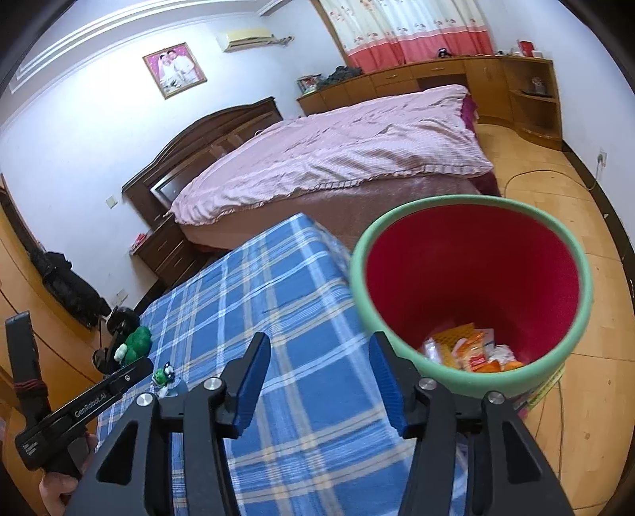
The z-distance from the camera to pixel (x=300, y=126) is 1970 millimetres.
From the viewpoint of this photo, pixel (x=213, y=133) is 2003 millimetres away.
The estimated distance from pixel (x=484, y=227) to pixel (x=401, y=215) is 118 millimetres.
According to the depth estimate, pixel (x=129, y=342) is 359 millimetres from the camera.
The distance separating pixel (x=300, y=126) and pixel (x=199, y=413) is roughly 2399 millimetres.
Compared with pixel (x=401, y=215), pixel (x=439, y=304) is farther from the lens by 74 millimetres.
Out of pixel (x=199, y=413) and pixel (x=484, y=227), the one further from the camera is pixel (x=484, y=227).
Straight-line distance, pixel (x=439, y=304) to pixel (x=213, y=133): 2558 millimetres.
